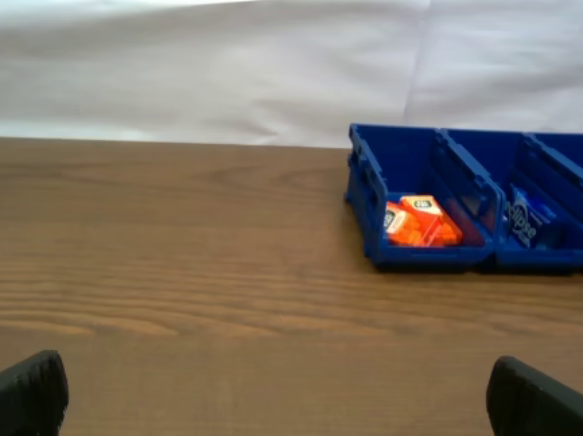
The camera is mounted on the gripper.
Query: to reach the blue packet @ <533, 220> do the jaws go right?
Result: Yes.
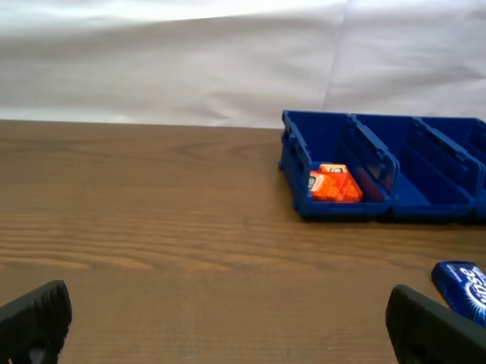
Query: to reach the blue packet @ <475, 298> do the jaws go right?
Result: Yes.
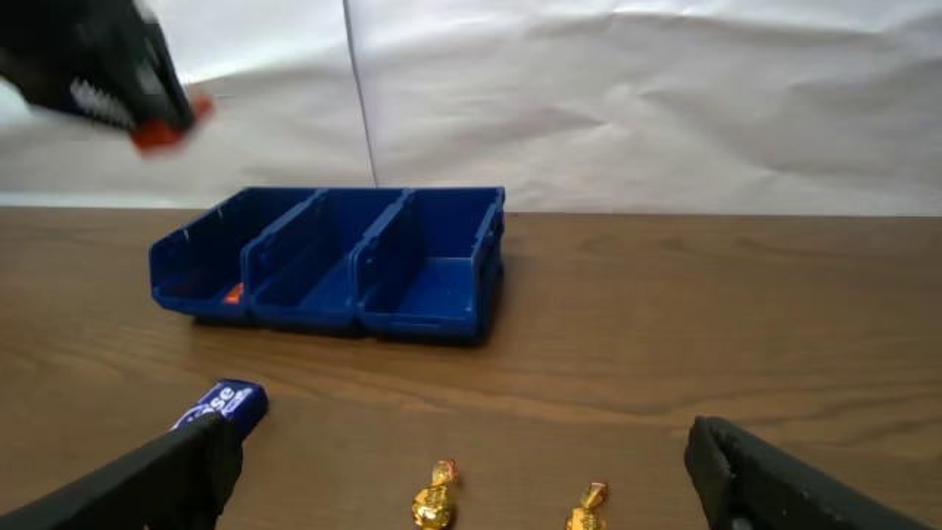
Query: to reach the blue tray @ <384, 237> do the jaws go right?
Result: No.
